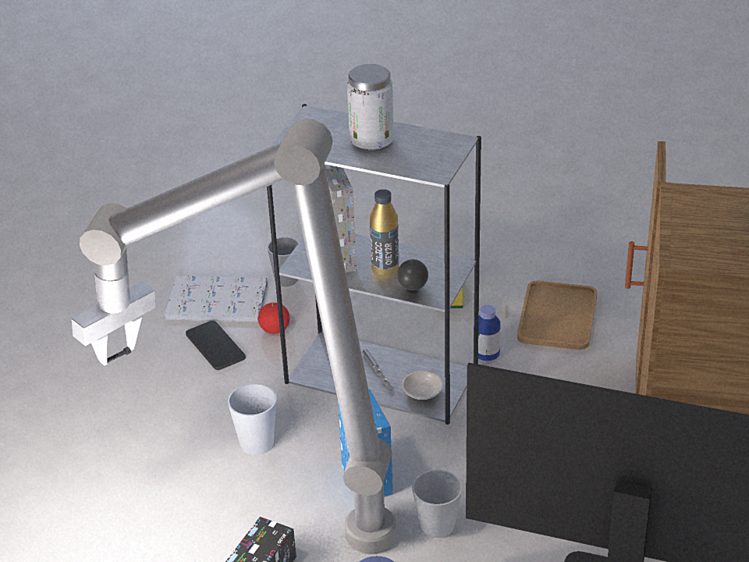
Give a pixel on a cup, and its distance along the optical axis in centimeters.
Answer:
(437, 501), 258.8 centimeters

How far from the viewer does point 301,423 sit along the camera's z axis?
2801 mm

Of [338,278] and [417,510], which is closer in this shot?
[338,278]

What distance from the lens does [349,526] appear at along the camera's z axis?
2537 millimetres

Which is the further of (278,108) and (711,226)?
(278,108)

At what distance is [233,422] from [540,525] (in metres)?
0.638

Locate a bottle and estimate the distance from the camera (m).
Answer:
(384, 235), 2.657 m

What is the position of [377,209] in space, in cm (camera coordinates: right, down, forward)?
(0.5, -12.8, 264.0)

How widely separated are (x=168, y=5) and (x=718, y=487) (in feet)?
8.372

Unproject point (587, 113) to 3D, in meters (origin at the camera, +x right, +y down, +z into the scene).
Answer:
(0.532, -0.418, 3.674)

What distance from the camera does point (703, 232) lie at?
238.0 cm

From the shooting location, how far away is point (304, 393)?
9.416ft

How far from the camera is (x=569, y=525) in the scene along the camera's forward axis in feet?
7.732

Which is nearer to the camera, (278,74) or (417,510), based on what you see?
(417,510)

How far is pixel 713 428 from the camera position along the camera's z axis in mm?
2144

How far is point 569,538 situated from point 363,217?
117.0 cm

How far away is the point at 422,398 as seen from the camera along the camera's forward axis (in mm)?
2813

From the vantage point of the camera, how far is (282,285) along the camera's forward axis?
3.143 meters

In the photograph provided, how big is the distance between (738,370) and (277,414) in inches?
35.24
